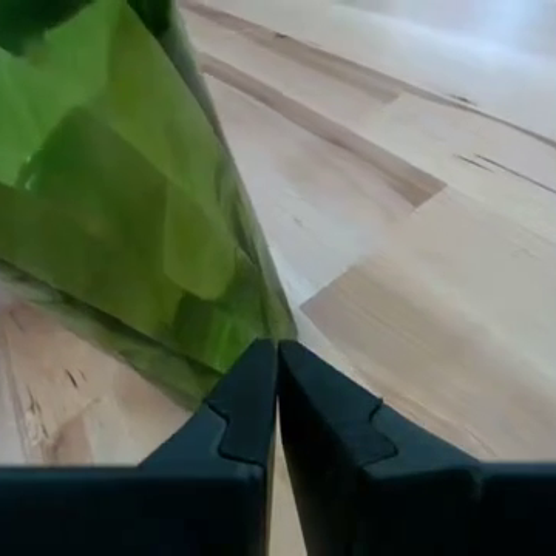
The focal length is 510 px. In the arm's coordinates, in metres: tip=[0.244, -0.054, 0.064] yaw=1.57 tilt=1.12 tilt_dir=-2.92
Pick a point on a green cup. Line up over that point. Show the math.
Green cup: at (65, 186)
Spot straight below the gripper: (362, 481)
Offset right in the picture ≈ -0.029 m
Offset up in the picture ≈ 0.022 m
Picture right, in the arm's axes = (cos(yaw), sin(yaw)) = (cos(1.57), sin(1.57)) = (0.001, 1.000)
Picture up, in the arm's axes = (-sin(yaw), cos(yaw)) = (-1.000, 0.001)
Move = offset right × picture right + offset up × picture up = -0.029 × (0.001, 1.000) + 0.022 × (-1.000, 0.001) = (-0.022, -0.029) m
Target = tip + move = (0.244, -0.054) + (-0.022, -0.029) = (0.222, -0.083) m
Length of the move = √((-0.022)² + (-0.029)²) = 0.036 m
Lined up to begin with (within 0.02 m)? 0.036 ≥ 0.02, so no
